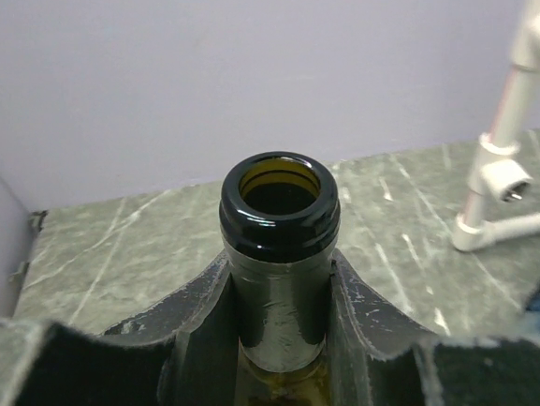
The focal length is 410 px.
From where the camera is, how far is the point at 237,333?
0.117 metres

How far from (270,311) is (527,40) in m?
0.301

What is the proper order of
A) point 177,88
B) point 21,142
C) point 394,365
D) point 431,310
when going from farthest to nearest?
point 21,142 > point 177,88 > point 431,310 > point 394,365

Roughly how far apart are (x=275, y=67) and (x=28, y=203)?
0.428m

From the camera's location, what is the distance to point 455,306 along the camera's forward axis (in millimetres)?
450

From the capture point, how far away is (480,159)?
38.8cm

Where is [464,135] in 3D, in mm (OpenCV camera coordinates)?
(317, -110, 631)

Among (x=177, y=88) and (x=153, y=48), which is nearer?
(x=153, y=48)

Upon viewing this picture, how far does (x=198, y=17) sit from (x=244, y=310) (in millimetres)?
436

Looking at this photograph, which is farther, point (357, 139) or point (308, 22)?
point (357, 139)

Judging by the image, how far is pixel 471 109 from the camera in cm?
59.8

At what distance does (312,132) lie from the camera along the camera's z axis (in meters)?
0.599

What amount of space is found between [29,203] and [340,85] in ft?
1.628

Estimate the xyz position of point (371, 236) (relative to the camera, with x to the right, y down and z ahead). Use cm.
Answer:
(13.6, 4.5, 53.1)

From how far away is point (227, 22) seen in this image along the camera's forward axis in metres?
0.479

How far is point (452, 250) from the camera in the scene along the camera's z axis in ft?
1.643

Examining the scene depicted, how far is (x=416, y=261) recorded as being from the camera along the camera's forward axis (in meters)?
0.496

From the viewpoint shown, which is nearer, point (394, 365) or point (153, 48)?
point (394, 365)

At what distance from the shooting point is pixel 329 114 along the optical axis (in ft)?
1.908

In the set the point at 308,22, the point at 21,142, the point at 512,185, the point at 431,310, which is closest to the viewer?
the point at 512,185

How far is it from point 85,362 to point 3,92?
0.580 meters

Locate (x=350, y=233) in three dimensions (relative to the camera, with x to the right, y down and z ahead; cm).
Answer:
(10.9, 4.2, 53.8)

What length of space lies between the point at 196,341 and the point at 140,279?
488mm
